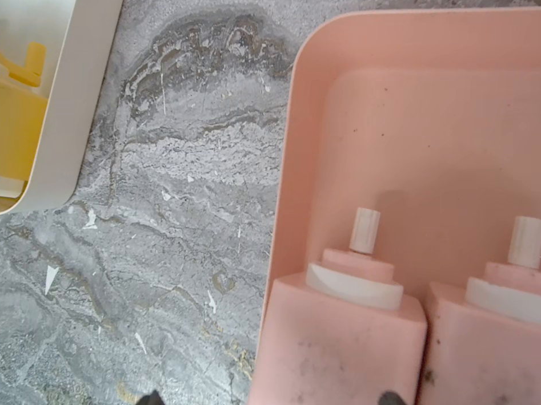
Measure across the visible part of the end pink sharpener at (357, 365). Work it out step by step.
Actual size ≈ 5.2 cm
Opposite edges: (258, 346), (418, 377)
Apparent size = √((418 - 258)² + (377 - 346)²) = 163 px
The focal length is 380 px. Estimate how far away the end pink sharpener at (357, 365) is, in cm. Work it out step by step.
Distance = focal length × actual size / apparent size = 380 × 5.2 / 163 = 12.1 cm
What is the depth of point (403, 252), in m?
0.192
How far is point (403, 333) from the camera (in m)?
0.119
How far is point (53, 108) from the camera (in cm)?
23.1
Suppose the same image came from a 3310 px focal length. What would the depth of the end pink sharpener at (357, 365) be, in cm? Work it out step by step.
Distance = focal length × actual size / apparent size = 3310 × 5.2 / 163 = 105.6 cm
